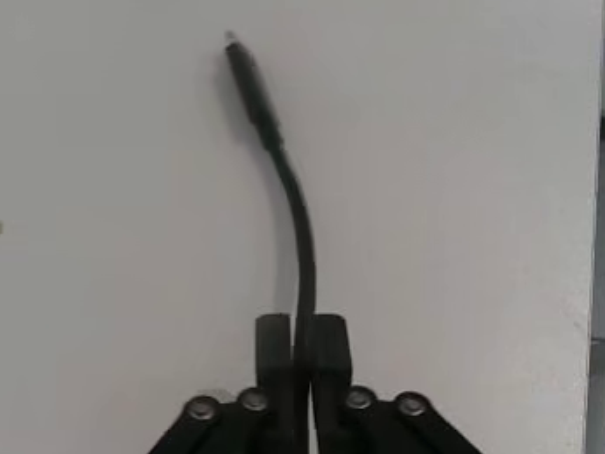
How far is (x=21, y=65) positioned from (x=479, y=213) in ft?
0.566

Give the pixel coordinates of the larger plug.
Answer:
[249,88]

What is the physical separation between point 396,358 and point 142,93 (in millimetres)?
129

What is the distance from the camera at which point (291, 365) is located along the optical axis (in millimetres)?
166

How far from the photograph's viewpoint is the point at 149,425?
20.8 centimetres

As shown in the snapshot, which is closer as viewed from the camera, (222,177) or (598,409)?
(222,177)

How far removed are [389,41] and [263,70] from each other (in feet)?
0.157

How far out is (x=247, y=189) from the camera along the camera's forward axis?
23.5 centimetres

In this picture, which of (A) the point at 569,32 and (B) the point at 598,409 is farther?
(B) the point at 598,409

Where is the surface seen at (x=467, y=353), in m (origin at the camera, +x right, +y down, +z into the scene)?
(0.051, 0.040, 0.214)

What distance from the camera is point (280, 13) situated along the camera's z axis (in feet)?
0.861

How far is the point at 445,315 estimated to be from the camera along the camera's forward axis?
21.9 centimetres

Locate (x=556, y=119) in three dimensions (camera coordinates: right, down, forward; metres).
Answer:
(0.088, -0.037, 0.245)

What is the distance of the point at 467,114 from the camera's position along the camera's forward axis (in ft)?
0.810

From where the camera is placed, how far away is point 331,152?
0.239m

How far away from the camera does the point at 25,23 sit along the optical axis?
26.2 centimetres
